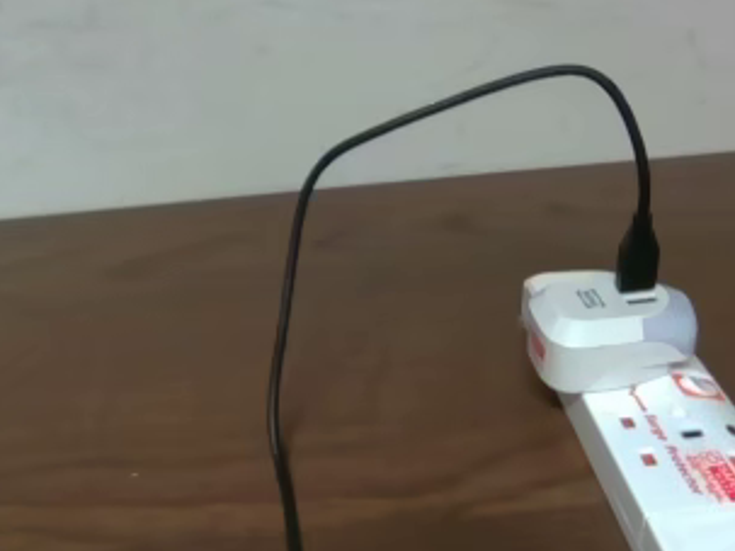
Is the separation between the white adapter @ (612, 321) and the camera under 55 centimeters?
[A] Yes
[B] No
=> A
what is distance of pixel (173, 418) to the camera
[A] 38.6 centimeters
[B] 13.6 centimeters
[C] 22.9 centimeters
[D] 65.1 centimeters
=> A
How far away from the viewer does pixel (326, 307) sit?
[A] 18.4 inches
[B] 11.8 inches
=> A
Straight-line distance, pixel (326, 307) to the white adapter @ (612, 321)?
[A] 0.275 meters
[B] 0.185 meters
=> B
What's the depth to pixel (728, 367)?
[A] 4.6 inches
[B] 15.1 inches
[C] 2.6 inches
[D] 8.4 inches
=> B
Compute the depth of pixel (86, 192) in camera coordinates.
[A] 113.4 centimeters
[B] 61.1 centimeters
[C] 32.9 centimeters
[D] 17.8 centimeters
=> B
